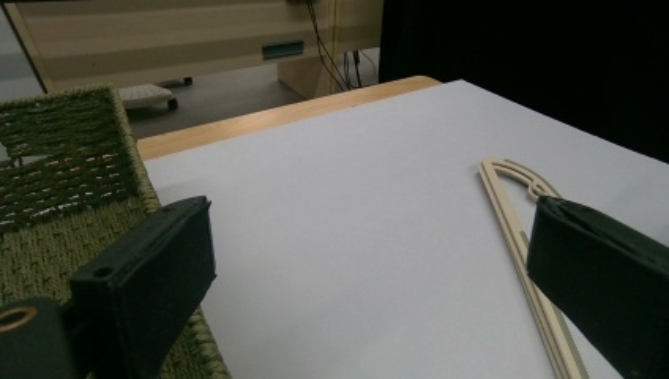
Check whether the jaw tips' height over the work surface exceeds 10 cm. yes
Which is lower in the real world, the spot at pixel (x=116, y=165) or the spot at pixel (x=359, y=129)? spot at pixel (x=359, y=129)
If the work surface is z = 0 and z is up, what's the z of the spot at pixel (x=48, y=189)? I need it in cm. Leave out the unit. 3.3
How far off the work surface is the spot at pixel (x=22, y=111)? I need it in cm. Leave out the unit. 10.9
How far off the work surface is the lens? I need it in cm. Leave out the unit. 24.2
